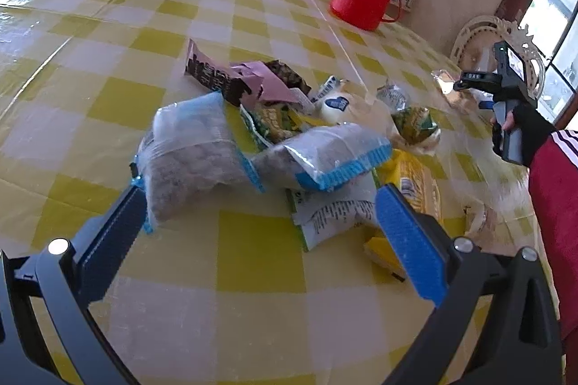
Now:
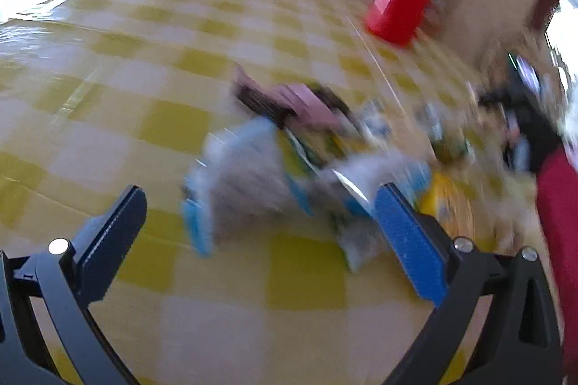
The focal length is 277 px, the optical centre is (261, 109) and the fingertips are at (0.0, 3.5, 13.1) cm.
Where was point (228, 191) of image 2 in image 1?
[174, 166]
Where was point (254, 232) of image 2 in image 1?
[200, 208]
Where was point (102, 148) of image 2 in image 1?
[54, 127]
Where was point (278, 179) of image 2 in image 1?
[227, 154]
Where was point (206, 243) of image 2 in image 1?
[150, 220]
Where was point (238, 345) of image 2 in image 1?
[188, 329]
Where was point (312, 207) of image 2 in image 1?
[263, 182]
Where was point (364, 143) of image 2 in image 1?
[322, 119]
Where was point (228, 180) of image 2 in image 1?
[174, 155]
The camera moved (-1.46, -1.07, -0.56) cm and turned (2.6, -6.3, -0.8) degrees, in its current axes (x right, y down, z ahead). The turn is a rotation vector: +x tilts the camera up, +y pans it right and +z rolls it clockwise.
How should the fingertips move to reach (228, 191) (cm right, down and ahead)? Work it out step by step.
Same point in image 1: (174, 166)
Lens distortion: too large to triangulate
Depth: about 15.5 cm
Right of the camera = (x - centre x) * depth / focal length = (228 - 261) * 15.5 / 277 = -1.8 cm
Down from the camera = (y - centre y) * depth / focal length = (191 - 109) * 15.5 / 277 = 4.6 cm
Offset = (right, down, depth) - fingertips = (-1.8, 4.6, 15.5) - (0.0, 3.5, 13.1) = (-1.8, 1.1, 2.4) cm
Would closing now pinch that exact spot? no
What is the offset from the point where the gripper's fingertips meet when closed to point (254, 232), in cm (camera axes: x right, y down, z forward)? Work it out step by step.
Same point in image 1: (200, 208)
Lens distortion: too large to triangulate
Depth: about 17.6 cm
Right of the camera: about -0.5 cm
Down from the camera: about 8.4 cm
Offset = (right, down, depth) - fingertips = (-0.5, 8.4, 17.6) - (0.0, 3.5, 13.1) = (-0.5, 4.9, 4.5) cm
Would closing now pinch that exact spot? no
